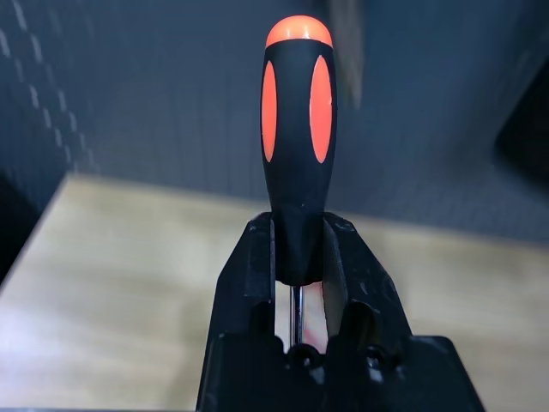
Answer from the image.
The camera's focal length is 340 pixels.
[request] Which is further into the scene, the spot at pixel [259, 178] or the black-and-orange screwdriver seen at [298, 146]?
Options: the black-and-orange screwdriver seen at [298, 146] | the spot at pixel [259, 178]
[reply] the spot at pixel [259, 178]
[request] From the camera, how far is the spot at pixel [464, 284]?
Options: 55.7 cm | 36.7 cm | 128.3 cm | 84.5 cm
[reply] 36.7 cm
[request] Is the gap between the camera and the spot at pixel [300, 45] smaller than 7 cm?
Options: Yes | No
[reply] No
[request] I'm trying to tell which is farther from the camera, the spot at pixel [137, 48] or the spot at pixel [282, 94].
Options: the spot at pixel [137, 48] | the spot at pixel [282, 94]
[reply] the spot at pixel [137, 48]
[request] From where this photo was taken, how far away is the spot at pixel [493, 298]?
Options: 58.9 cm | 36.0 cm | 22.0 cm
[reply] 36.0 cm
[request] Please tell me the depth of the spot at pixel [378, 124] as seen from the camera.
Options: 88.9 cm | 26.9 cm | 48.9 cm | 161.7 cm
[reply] 26.9 cm
